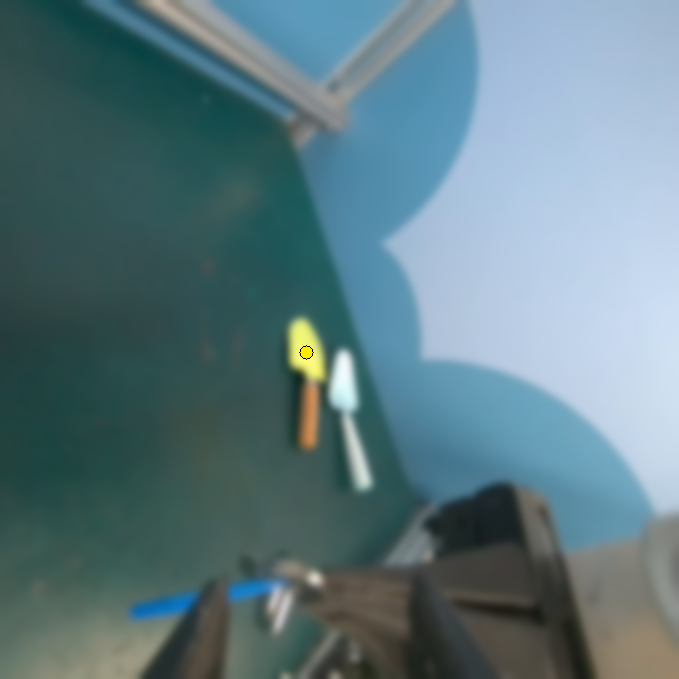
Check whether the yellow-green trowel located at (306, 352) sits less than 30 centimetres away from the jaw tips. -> no
